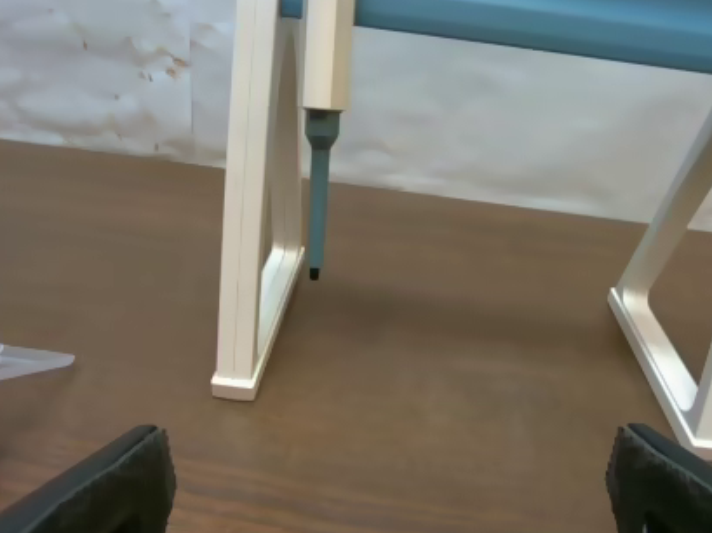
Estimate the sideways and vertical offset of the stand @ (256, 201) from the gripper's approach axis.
Move 76 mm left and 43 mm down.
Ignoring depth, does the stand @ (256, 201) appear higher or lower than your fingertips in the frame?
The stand @ (256, 201) is higher in the frame.
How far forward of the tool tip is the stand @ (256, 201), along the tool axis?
Something like 214 mm.
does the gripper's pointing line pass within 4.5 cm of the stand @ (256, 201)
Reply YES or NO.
NO
